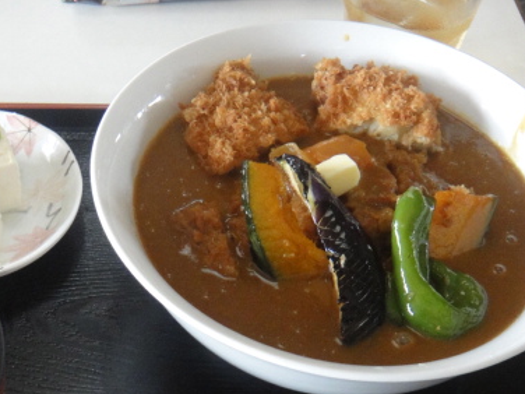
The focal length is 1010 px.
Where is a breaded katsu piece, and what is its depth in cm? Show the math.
Position in the image: (238, 119)
Edges: (185, 136), (291, 104)
Apparent span = sqrt((291 - 185)**2 + (136 - 104)**2) = 111 px
Actual span ~ 5.3 cm
Distance = focal length * actual span / apparent span = 1010 * 5.3 / 111 = 48.2 cm
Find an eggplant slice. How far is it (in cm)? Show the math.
Position in the image: (342, 252)
Edges: (295, 155), (374, 329)
Apparent span = sqrt((374 - 295)**2 + (329 - 155)**2) = 191 px
Actual span ~ 8.0 cm
Distance = focal length * actual span / apparent span = 1010 * 8.0 / 191 = 42.3 cm
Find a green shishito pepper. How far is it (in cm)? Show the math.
Position in the image: (429, 277)
Edges: (398, 199), (454, 337)
Apparent span = sqrt((454 - 398)**2 + (337 - 199)**2) = 149 px
Actual span ~ 6.3 cm
Distance = focal length * actual span / apparent span = 1010 * 6.3 / 149 = 42.7 cm
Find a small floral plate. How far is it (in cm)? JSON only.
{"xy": [18, 227], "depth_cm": 51.2}
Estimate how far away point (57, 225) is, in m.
0.504
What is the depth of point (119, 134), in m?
0.463
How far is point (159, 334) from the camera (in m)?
0.467
